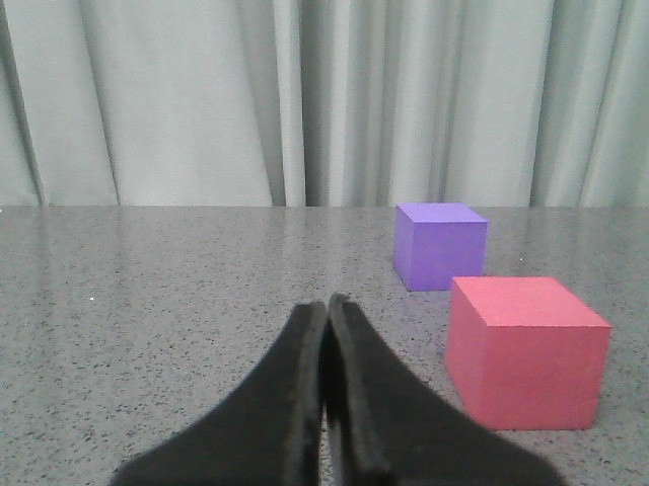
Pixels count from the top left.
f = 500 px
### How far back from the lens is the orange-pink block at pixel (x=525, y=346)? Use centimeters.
Approximately 23.9 cm.

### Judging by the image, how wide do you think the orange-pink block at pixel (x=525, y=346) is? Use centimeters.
roughly 8.4 cm

